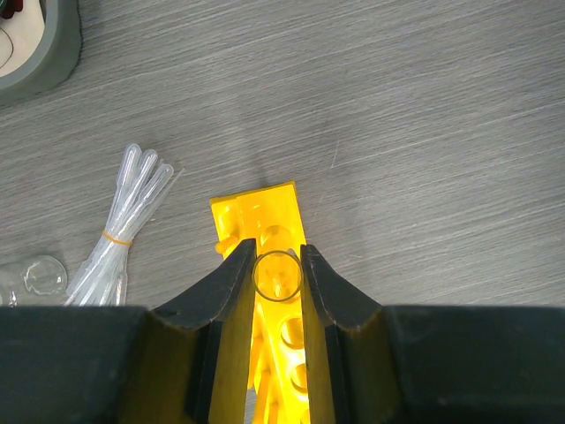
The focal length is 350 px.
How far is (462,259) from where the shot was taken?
316mm

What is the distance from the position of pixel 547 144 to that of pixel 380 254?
0.180 meters

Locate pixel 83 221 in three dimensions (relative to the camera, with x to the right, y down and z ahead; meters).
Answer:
(-0.188, 0.009, 0.322)

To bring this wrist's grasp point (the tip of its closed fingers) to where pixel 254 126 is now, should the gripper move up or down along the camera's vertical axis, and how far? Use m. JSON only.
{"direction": "up", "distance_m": 0.095}

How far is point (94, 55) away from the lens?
1.027ft

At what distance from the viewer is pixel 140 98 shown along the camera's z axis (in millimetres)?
314

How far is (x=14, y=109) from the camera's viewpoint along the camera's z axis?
317 mm

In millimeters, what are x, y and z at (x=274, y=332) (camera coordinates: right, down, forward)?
(-6, 79, 225)

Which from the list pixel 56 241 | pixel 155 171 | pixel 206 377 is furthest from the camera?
pixel 56 241

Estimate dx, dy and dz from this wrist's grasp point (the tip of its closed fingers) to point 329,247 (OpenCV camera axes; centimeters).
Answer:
(4.5, 1.5, 16.9)

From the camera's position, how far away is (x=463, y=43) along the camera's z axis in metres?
0.306

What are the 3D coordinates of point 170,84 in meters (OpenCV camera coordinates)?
(-0.103, -0.116, 0.313)

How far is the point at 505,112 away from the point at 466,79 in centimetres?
4.6

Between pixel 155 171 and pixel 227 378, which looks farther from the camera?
pixel 155 171

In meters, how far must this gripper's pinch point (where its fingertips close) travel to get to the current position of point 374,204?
0.188

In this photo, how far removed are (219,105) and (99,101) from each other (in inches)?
4.39

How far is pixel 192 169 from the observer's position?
1.040 ft

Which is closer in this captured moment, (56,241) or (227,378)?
(227,378)

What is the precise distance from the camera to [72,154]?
1.045 feet

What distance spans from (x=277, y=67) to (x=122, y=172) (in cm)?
16.3

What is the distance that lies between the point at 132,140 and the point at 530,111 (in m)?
0.362

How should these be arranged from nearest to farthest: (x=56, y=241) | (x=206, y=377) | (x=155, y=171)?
(x=206, y=377) < (x=155, y=171) < (x=56, y=241)

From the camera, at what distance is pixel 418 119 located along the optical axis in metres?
0.310

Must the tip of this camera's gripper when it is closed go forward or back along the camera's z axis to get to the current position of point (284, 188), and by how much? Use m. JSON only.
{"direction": "forward", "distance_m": 0.072}

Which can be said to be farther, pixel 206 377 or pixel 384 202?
pixel 384 202

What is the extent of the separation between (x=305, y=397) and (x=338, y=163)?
0.190 meters

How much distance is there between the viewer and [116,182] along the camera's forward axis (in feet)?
0.943
